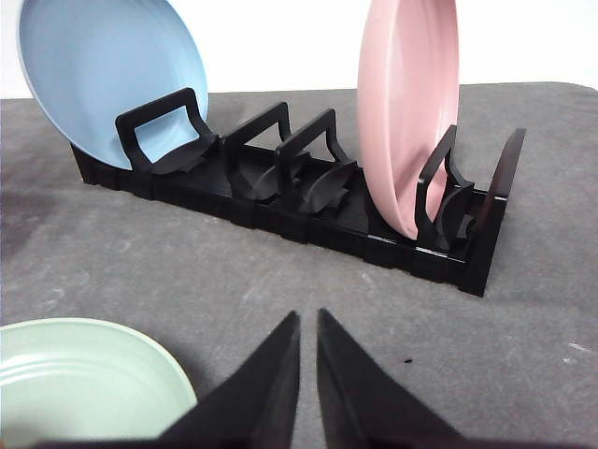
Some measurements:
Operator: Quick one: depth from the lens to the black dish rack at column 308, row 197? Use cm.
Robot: Approx. 35.4 cm.
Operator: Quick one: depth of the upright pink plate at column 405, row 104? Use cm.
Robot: Approx. 34.1 cm.
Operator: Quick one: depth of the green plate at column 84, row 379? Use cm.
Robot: Approx. 23.7 cm.
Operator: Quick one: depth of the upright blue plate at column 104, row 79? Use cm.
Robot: Approx. 41.9 cm.
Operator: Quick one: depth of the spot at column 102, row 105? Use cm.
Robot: Approx. 41.6 cm.
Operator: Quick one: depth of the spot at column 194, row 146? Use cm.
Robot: Approx. 46.2 cm.
